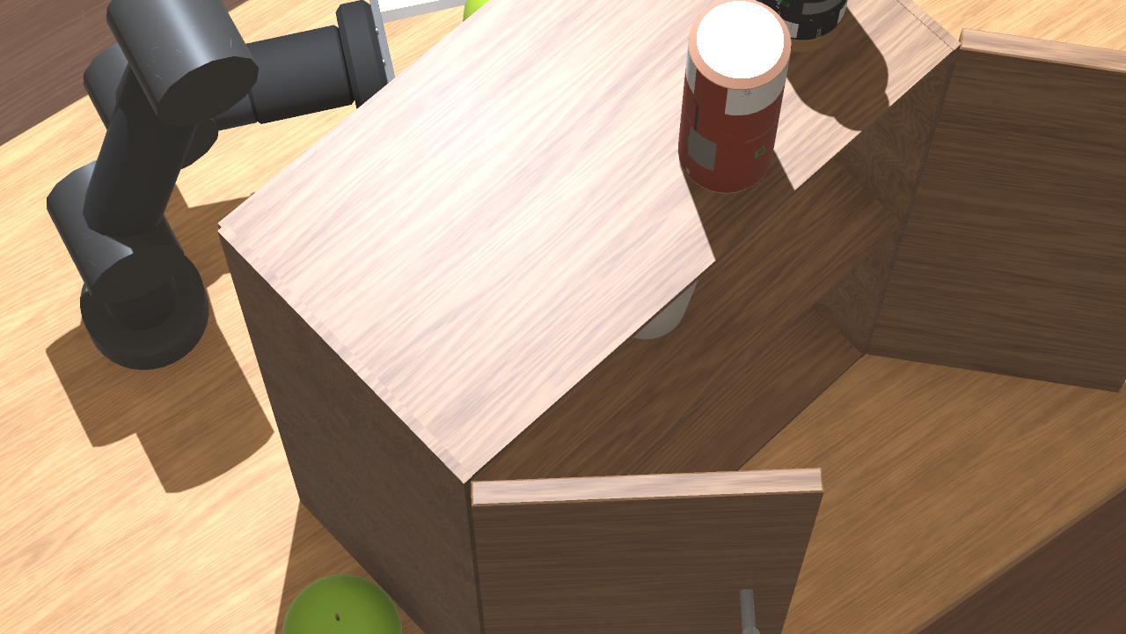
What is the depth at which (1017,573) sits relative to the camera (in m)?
2.52

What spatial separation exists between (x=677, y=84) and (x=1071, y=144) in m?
0.26

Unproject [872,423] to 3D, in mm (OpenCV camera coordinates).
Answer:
(229, 79, 1884)

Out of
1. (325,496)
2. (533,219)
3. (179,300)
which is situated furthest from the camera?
(179,300)

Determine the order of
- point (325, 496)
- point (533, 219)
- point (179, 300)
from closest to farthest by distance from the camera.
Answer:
point (533, 219)
point (325, 496)
point (179, 300)

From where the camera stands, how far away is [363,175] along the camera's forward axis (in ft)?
4.68

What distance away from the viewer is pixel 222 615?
5.998ft

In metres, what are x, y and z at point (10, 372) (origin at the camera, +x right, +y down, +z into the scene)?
(-0.412, 0.041, 1.899)

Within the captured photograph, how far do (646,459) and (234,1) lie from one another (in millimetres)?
1088

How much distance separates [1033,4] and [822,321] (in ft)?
1.07

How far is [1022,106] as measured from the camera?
1.51 meters

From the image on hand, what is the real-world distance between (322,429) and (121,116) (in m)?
0.25

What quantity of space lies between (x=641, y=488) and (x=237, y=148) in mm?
714

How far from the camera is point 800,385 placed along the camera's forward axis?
1.89 metres

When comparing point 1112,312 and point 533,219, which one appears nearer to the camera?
point 533,219

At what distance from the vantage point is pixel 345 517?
1.75 metres

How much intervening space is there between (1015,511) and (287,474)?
0.53 metres

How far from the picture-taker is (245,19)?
79.19 inches

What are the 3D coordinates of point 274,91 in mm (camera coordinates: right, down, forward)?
(-201, -157, 1776)

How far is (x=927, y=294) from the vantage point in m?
1.78

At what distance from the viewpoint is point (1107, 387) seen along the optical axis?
74.22 inches
